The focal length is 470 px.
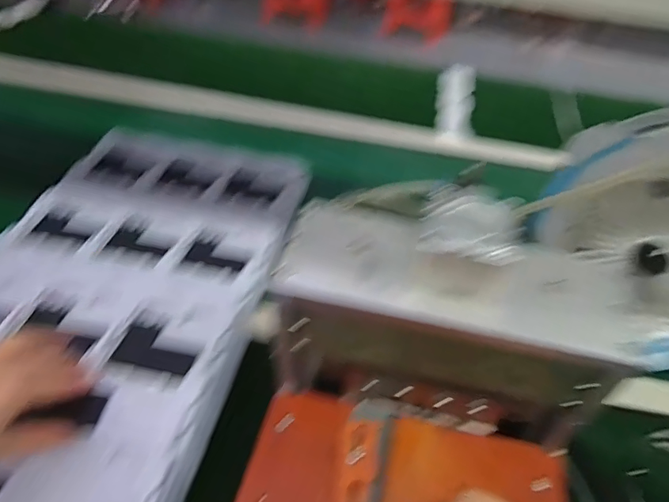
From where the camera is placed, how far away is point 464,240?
0.262 meters

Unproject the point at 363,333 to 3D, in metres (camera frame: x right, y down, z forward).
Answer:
(0.020, 0.055, 0.312)

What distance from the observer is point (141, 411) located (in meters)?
0.419

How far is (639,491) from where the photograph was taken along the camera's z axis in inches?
17.30

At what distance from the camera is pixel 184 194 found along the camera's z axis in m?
0.663

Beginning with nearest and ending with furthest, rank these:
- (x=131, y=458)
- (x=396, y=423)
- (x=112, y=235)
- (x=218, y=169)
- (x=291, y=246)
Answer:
1. (x=291, y=246)
2. (x=396, y=423)
3. (x=131, y=458)
4. (x=112, y=235)
5. (x=218, y=169)

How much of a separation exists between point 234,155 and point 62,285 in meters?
0.322

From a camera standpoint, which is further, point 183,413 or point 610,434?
point 610,434

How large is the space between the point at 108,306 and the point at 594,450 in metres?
0.521

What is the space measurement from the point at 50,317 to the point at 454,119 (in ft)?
2.428

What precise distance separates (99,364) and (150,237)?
217 millimetres

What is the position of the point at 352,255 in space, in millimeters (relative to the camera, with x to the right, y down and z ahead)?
(12, 3, 306)

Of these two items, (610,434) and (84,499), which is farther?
(610,434)

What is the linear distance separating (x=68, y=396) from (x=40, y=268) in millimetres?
209

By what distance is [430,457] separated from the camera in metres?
0.343

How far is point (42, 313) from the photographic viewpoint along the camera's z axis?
1.612ft

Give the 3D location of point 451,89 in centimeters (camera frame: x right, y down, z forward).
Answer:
(24.9, -34.2, 96.9)

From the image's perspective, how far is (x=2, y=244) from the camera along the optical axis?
0.581m

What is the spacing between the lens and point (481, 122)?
2.861ft

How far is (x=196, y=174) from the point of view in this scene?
2.367 ft

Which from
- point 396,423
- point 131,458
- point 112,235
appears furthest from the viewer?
point 112,235

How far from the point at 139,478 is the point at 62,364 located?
11.8cm

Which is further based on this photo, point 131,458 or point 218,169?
point 218,169
